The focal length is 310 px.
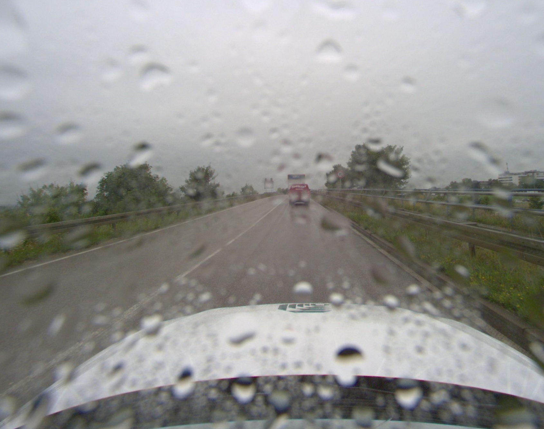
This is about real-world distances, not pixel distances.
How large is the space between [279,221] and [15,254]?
356 inches

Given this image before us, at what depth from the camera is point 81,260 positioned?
7.61m

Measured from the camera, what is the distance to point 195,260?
22.7 feet

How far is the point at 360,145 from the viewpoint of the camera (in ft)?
135

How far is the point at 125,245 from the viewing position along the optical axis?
9326 millimetres

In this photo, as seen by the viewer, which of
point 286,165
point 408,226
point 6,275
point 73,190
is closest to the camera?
point 6,275

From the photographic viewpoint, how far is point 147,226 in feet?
42.8

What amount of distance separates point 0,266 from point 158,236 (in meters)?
4.17

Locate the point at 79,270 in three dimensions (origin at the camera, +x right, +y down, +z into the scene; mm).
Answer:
(-3739, 1050, 6656)

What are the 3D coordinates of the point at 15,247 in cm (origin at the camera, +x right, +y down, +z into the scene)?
(-640, 78, 863)

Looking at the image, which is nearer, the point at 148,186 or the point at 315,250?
the point at 315,250

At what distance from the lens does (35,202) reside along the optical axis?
18.2 metres

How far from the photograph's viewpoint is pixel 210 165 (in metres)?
39.2

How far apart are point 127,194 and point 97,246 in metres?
13.1

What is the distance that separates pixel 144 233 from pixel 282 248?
21.0 ft

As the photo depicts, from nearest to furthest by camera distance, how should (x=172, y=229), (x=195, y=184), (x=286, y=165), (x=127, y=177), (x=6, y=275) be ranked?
(x=6, y=275), (x=172, y=229), (x=127, y=177), (x=195, y=184), (x=286, y=165)

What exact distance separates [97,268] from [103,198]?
57.5 feet

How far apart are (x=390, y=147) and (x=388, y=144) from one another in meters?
0.45

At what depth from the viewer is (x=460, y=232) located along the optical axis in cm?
538

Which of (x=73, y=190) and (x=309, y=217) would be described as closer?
(x=73, y=190)

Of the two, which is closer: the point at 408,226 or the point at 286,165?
the point at 408,226

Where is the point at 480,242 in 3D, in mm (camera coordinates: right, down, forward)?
(3320, 446, 4740)

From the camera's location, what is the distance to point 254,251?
776 cm
